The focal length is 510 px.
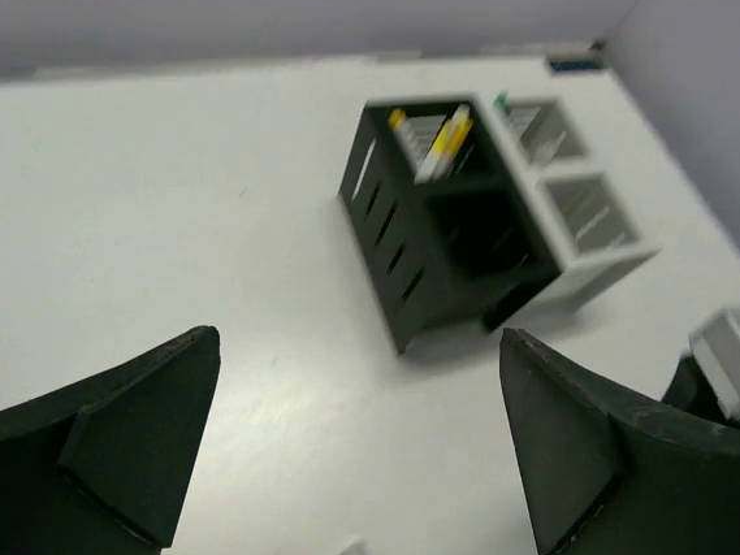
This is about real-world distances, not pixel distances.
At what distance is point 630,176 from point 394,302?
16.53 inches

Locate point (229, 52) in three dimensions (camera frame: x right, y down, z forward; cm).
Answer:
(-16.9, -27.0, 61.4)

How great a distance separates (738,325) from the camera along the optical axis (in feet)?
0.678

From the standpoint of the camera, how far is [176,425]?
0.119 m

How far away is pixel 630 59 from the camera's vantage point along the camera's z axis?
79.5cm

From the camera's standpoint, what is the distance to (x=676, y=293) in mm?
592

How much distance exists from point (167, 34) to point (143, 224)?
0.240 metres

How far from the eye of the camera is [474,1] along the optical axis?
668 mm

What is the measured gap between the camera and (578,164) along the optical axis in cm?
46.0

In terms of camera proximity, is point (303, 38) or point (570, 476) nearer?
point (570, 476)

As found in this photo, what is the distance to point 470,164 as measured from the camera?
1.503 ft

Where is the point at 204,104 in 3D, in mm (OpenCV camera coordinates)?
(-180, -189, 558)

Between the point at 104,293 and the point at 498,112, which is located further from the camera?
the point at 498,112

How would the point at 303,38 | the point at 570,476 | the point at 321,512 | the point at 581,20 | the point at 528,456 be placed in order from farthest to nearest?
the point at 581,20 > the point at 303,38 > the point at 321,512 > the point at 528,456 > the point at 570,476

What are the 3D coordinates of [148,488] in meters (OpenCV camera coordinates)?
(-0.046, 0.044, 0.106)

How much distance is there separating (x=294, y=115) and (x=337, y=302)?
0.236 m

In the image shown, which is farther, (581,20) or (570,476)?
(581,20)

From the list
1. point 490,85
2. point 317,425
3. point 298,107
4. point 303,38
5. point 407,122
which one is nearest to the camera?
point 317,425

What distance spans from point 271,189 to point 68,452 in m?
0.466

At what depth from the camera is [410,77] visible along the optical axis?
2.158 ft

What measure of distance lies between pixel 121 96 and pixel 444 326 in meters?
0.412

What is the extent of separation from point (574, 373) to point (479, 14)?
70.5 cm

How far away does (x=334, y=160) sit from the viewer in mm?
563
